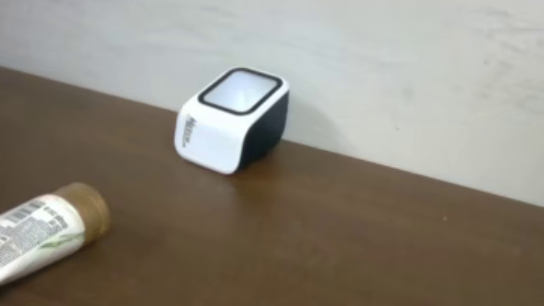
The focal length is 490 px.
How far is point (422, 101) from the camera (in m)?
0.599
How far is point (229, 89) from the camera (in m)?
0.572
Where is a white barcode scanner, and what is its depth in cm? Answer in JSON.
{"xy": [229, 127], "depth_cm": 52.6}
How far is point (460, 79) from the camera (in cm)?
57.6
